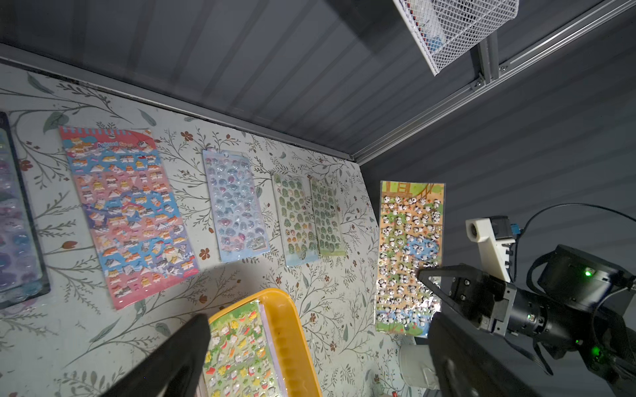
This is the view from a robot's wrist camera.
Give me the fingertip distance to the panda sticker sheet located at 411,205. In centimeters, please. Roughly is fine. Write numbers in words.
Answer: Twenty-nine centimetres.
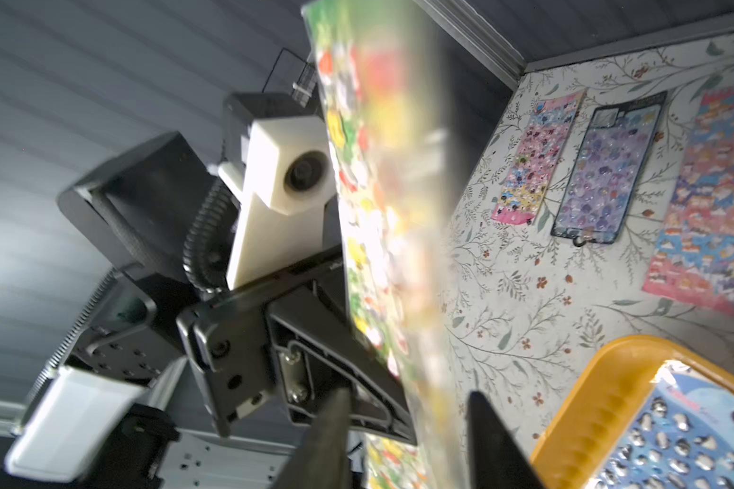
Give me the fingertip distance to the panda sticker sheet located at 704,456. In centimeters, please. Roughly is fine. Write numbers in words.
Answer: Twenty-seven centimetres.
